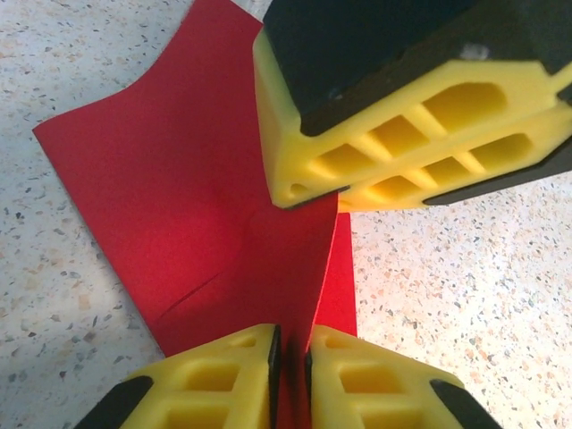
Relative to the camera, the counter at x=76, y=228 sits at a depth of 12.4 cm.
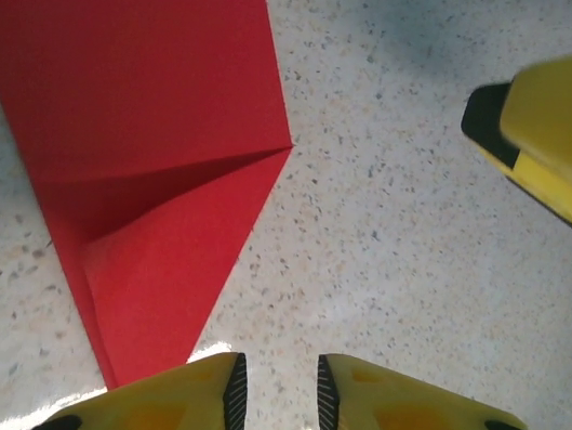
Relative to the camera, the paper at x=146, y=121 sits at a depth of 14.1 cm.
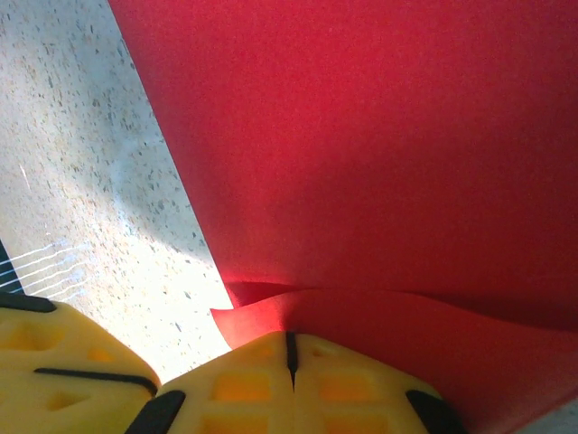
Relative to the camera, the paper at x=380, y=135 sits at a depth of 5.6 cm.
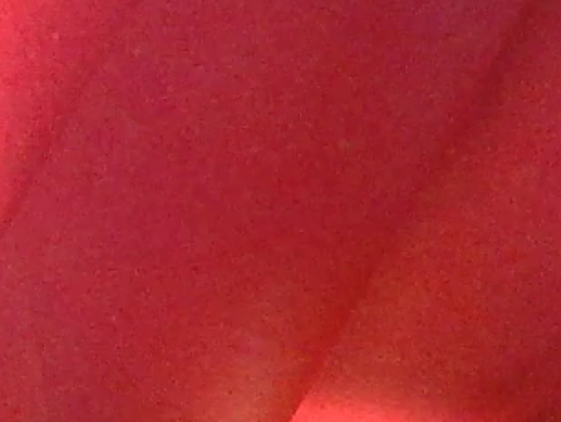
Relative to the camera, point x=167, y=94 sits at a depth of 6.9 cm.
